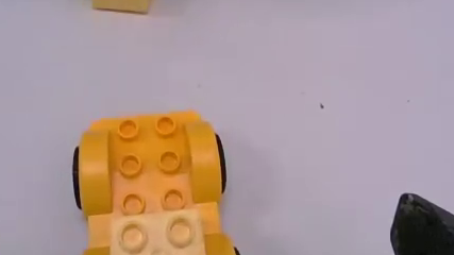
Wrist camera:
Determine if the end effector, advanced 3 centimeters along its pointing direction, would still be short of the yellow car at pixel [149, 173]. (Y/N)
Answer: Y
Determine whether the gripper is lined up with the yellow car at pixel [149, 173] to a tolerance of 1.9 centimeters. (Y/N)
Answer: N
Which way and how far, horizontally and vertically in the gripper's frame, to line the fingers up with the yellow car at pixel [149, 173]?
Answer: 1.6 centimeters to the left, 3.9 centimeters down
